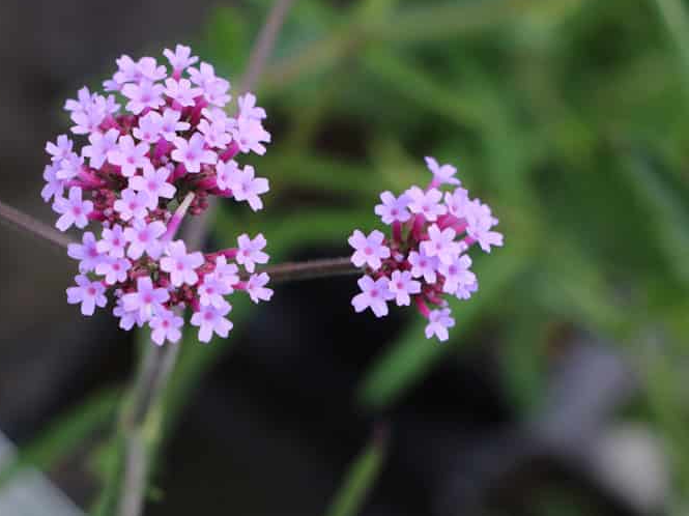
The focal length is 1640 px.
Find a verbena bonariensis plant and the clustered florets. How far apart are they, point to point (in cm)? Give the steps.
Verbena bonariensis plant: at (154, 196), depth ≈ 19.4 cm
Clustered florets: at (158, 195), depth ≈ 19.4 cm
Gap across the image ≈ 0.0 cm
Depth gap = 19.4 - 19.4 = 0.0 cm
Straight-line distance = sqrt(gap across the image^2 + depth gap^2) = sqrt(0.0^2 + 0.0^2) = 0.0 cm
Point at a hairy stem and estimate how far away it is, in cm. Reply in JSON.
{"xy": [9, 216], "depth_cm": 20.6}
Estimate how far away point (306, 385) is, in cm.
39.8
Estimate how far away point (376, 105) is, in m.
0.378
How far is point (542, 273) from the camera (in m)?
0.330
